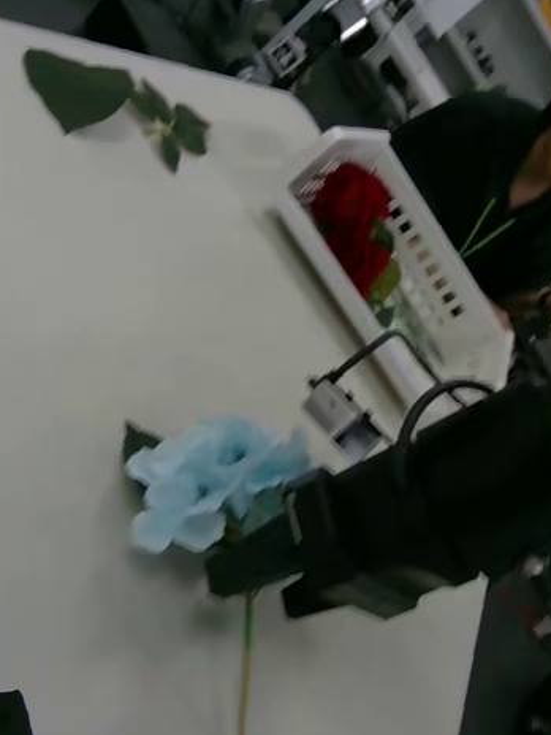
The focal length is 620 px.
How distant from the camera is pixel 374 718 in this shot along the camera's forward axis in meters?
0.45

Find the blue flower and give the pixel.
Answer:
[208,480]

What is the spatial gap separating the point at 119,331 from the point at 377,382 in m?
0.39

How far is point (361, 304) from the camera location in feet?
2.41

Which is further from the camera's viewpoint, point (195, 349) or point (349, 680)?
point (195, 349)

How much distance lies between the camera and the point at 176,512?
1.169 ft

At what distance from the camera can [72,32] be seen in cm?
219.8

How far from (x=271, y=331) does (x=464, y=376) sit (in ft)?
1.17

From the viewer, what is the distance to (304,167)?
72.9 centimetres

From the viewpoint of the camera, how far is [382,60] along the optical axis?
4943mm

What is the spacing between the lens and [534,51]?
5.04 m

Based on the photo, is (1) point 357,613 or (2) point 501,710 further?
(2) point 501,710

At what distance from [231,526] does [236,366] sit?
0.19 metres

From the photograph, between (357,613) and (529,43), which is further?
(529,43)

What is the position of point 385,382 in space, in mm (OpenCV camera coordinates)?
(140, 20, 782)

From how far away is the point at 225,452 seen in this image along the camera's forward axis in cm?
38.4

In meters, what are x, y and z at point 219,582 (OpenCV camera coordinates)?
(-0.031, 0.118, 0.337)

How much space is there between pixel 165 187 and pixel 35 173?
151mm
